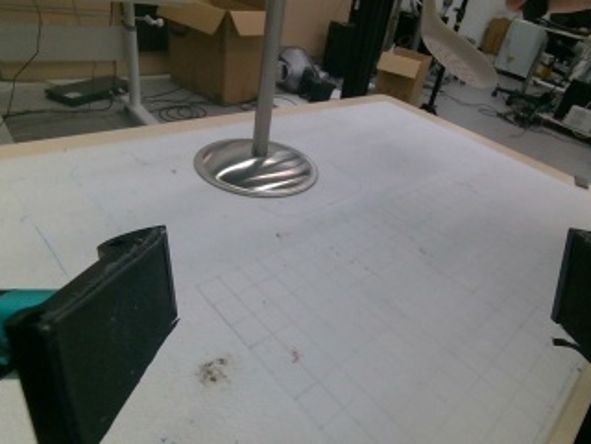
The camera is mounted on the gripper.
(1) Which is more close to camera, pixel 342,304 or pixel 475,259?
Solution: pixel 342,304
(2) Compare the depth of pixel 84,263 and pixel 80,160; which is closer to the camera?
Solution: pixel 84,263
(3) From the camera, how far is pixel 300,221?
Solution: 41.6 centimeters
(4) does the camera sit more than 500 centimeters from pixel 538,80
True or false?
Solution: false
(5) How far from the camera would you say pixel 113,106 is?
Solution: 215.2 centimeters
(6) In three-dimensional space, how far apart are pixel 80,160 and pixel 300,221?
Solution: 25.1 centimeters
